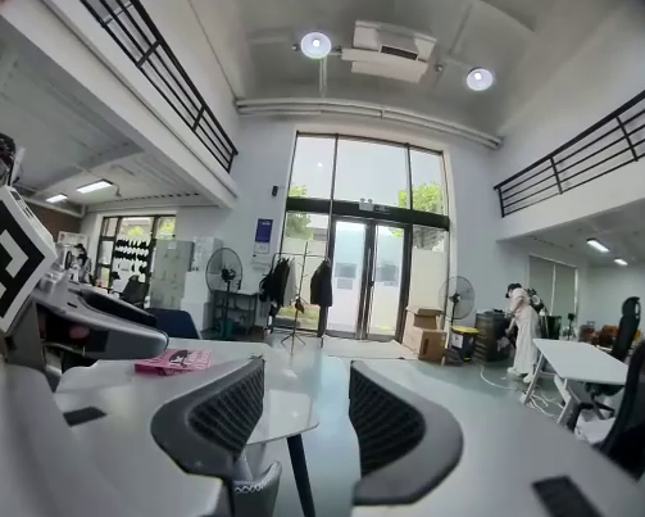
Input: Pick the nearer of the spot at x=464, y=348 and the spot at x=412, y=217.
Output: The spot at x=464, y=348.
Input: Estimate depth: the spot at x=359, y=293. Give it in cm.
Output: Approx. 391 cm.
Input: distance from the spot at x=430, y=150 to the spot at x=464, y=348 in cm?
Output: Approx. 453 cm.
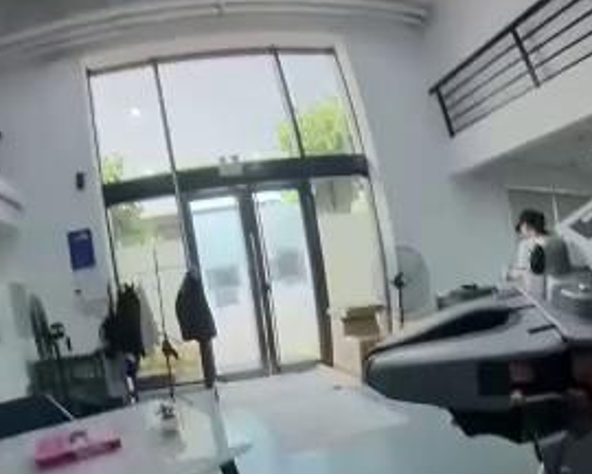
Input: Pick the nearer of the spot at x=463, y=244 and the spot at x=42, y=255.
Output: The spot at x=42, y=255.
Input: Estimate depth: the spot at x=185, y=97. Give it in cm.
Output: Approx. 455 cm.
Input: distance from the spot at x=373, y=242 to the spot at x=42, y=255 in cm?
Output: Approx. 443 cm.
